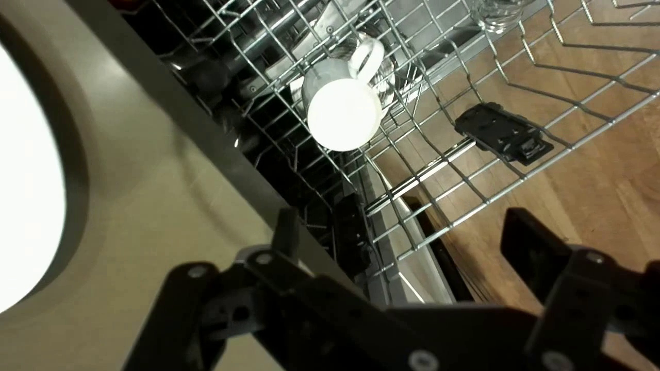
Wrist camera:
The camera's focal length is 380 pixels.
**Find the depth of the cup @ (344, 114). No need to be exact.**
Close to 40 cm.

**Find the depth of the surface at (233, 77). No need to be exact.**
Close to 47 cm.

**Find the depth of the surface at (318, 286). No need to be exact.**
Close to 10 cm.

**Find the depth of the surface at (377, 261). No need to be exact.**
Close to 42 cm.

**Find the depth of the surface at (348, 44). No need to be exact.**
Close to 48 cm.

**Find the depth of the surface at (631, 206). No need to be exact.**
Close to 128 cm.

